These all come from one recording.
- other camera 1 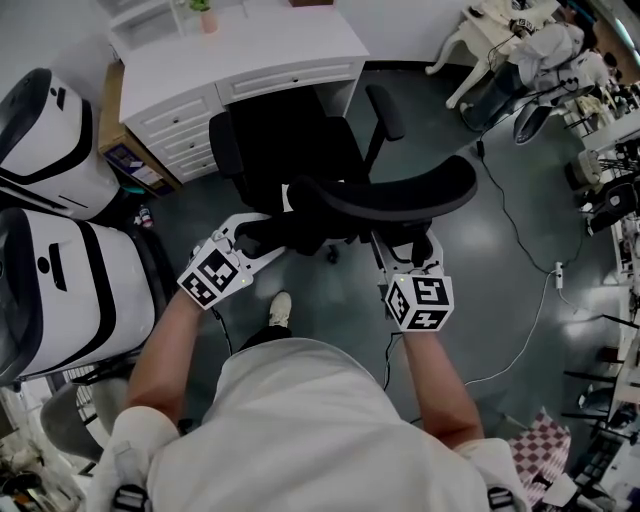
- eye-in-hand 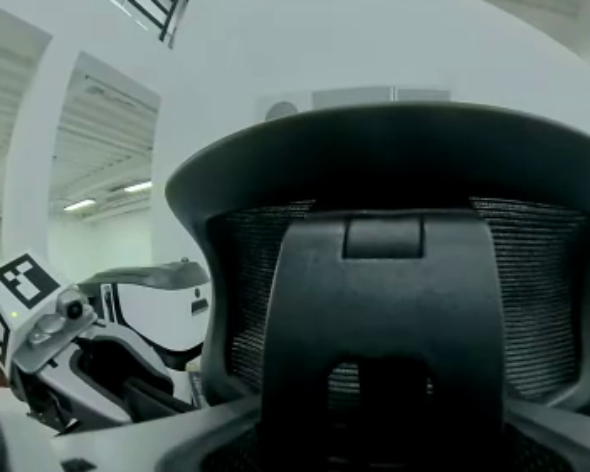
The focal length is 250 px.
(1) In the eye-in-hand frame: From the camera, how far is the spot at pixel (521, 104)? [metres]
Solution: Its depth is about 0.95 metres.
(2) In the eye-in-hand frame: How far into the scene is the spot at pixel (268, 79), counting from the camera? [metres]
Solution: 1.36 metres or so.
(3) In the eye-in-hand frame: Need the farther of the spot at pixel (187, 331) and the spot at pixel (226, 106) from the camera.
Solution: the spot at pixel (226, 106)
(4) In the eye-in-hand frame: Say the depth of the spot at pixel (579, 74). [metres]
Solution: The spot at pixel (579, 74) sits about 0.84 metres away.
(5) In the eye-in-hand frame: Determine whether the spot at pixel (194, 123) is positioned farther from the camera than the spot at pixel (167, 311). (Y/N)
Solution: Y
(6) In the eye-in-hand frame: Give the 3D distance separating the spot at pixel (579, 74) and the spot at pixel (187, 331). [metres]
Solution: Somewhere around 2.75 metres.
